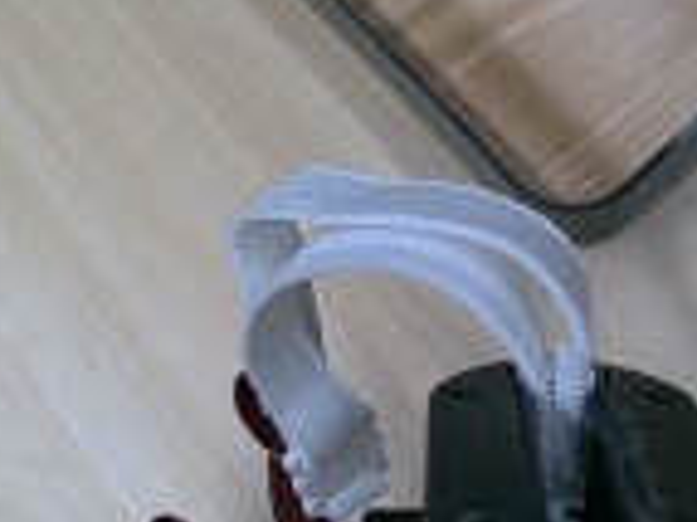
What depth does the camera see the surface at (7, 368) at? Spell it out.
two hundred eighty-eight millimetres
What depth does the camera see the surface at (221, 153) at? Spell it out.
two hundred ninety-three millimetres
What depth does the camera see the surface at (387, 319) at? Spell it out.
two hundred sixty-nine millimetres
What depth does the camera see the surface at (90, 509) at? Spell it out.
two hundred seventy-one millimetres
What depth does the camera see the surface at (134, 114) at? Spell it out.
three hundred two millimetres
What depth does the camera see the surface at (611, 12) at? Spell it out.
two hundred seventy millimetres
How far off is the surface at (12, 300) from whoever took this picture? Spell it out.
two hundred ninety-four millimetres
